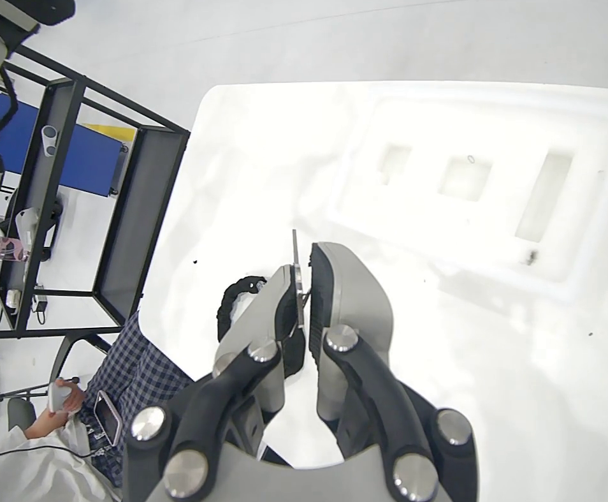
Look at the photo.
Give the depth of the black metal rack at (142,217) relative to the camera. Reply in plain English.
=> Looking through the camera, the black metal rack at (142,217) is about 119.7 cm away.
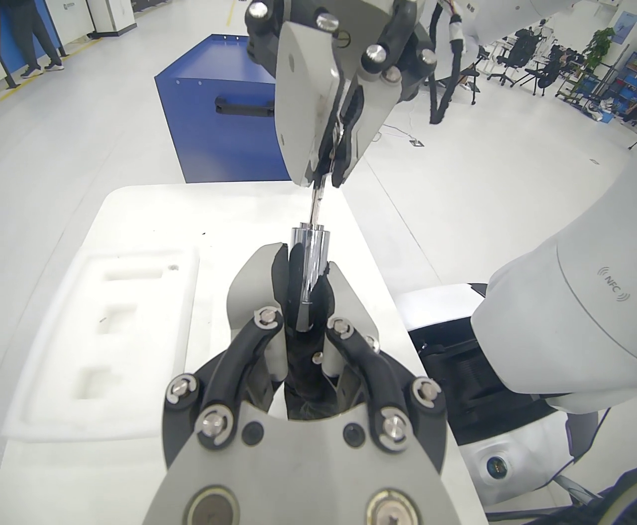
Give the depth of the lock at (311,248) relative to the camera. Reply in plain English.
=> Looking through the camera, the lock at (311,248) is about 11.7 cm away.
